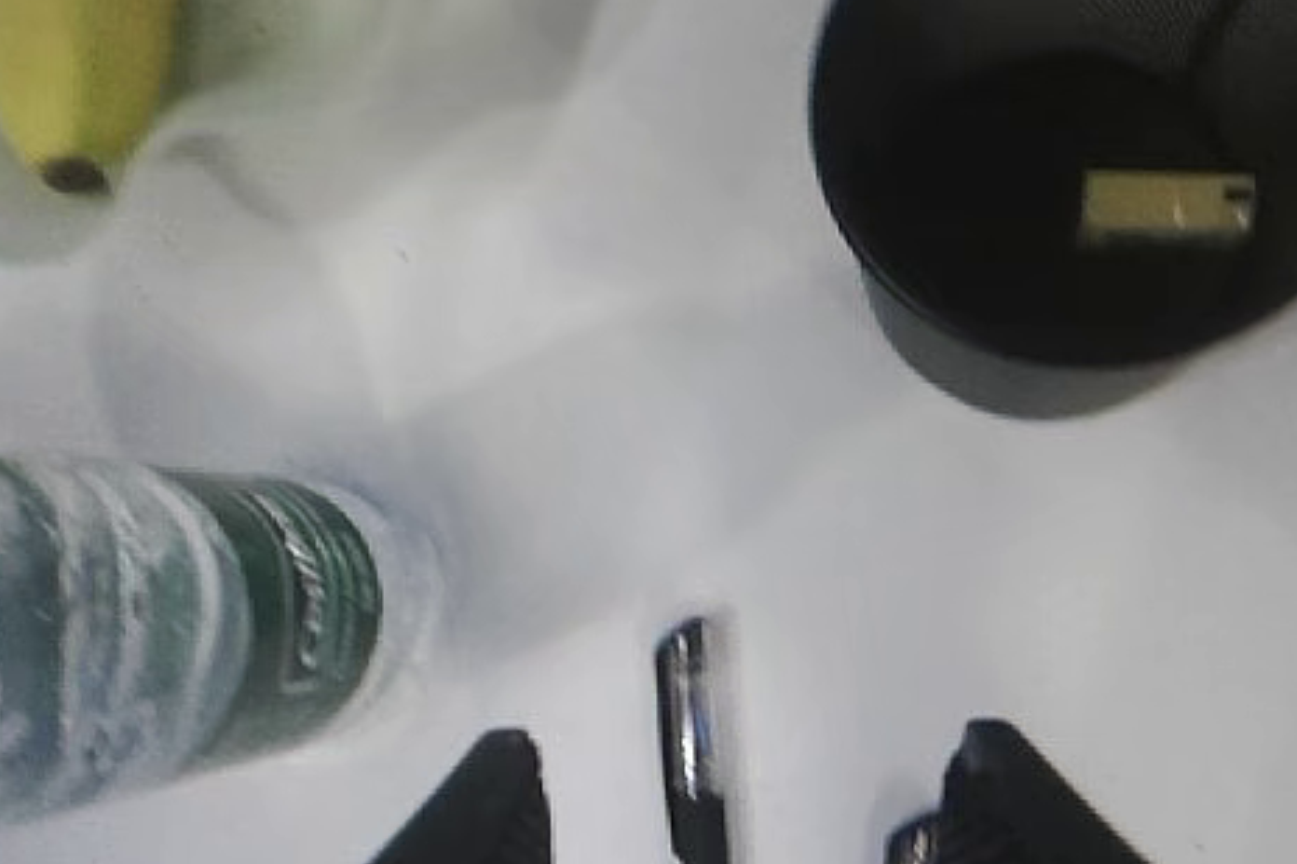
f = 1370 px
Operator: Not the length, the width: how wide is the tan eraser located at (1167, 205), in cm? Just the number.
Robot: 1.3
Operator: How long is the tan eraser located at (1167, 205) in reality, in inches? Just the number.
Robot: 1.2
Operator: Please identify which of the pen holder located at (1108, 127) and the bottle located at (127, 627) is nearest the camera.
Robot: bottle
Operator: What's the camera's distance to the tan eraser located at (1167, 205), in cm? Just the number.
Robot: 26.6
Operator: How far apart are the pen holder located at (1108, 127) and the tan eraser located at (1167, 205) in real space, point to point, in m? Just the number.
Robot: 0.028
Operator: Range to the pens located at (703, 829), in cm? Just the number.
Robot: 29.0
